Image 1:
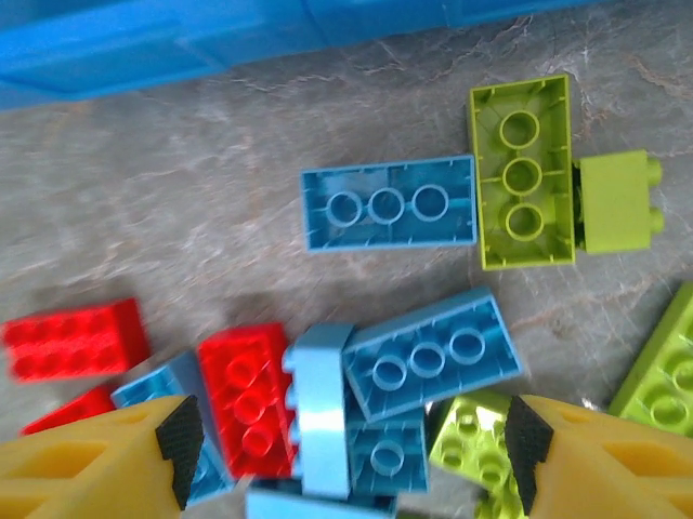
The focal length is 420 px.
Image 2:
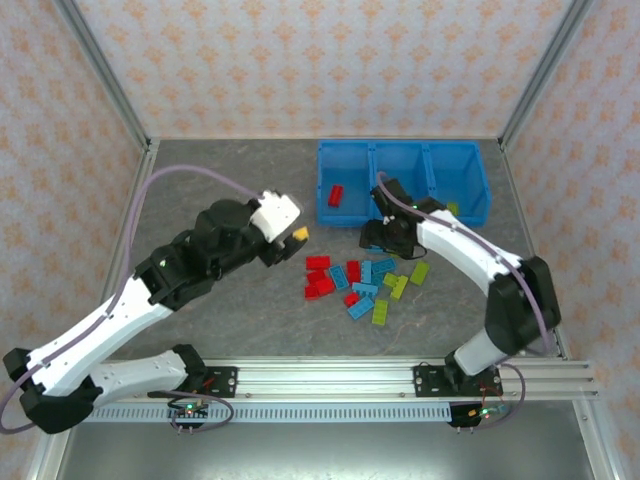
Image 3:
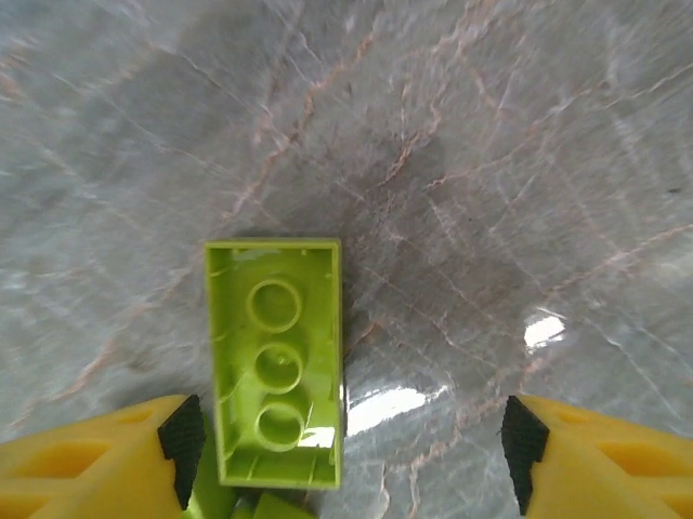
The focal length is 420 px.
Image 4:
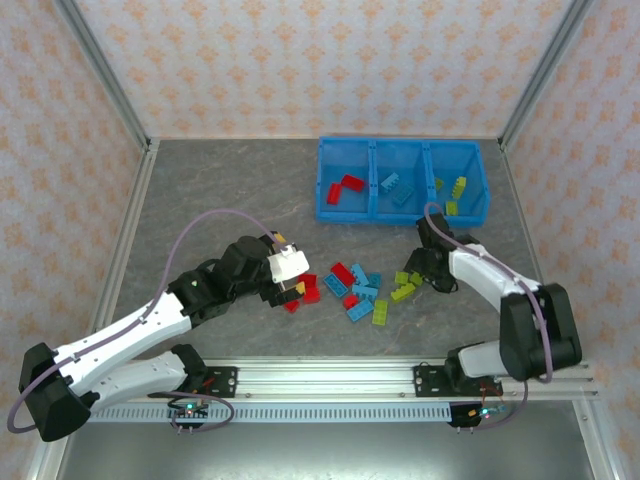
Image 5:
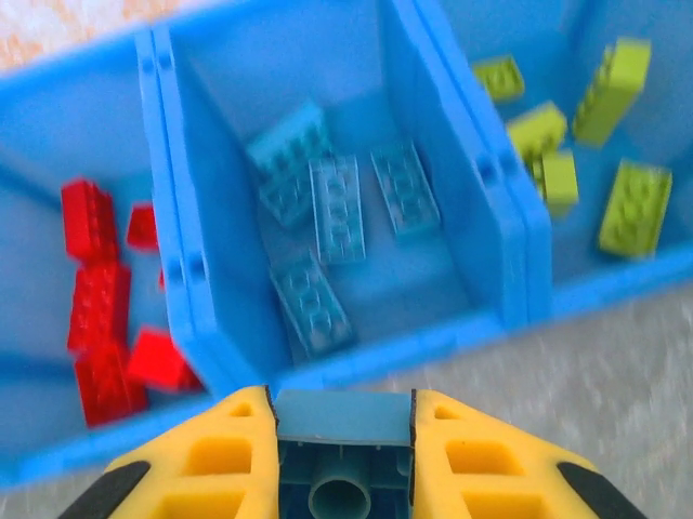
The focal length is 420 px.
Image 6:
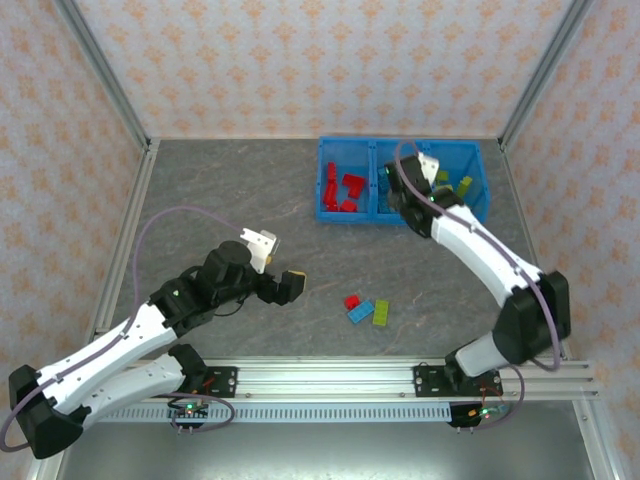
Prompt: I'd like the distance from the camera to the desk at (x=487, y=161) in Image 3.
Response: 10 cm

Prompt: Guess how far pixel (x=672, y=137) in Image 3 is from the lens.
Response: 10 cm

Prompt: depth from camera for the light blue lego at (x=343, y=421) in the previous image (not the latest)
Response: 8 cm

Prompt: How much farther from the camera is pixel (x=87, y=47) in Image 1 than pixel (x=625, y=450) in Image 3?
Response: 6 cm

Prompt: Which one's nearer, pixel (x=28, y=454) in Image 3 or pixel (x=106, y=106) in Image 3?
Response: pixel (x=28, y=454) in Image 3

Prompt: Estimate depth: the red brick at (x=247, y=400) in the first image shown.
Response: 19 cm

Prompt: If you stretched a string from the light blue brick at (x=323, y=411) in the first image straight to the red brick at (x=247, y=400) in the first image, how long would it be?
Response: 4 cm

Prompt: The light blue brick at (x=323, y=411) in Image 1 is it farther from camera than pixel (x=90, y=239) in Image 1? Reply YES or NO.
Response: NO

